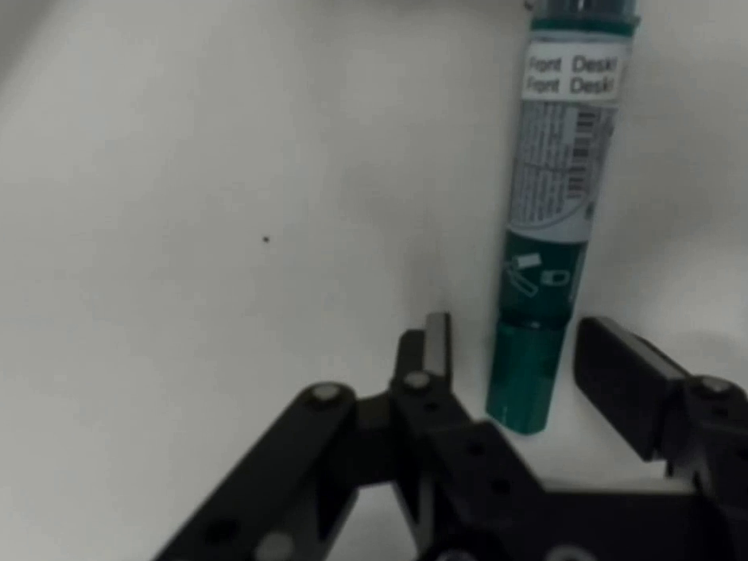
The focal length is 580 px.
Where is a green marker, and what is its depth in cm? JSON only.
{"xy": [581, 29], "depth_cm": 12.7}
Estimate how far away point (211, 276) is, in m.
0.17
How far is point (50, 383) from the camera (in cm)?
18.4
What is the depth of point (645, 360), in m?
0.14
